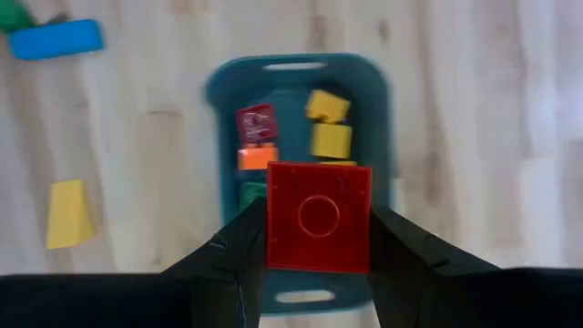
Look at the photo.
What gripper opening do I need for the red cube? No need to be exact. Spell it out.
thirty-one millimetres
